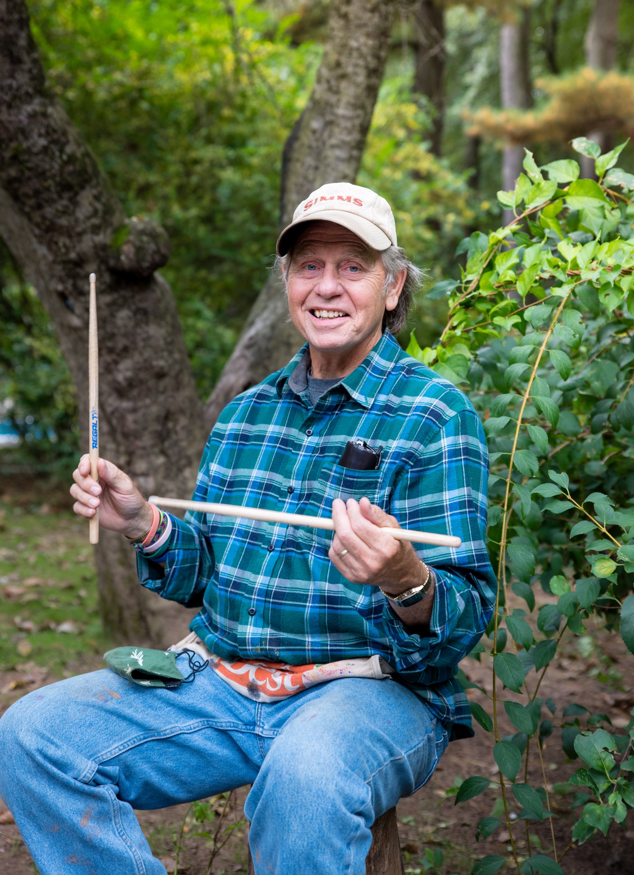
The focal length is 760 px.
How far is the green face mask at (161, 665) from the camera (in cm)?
176.9
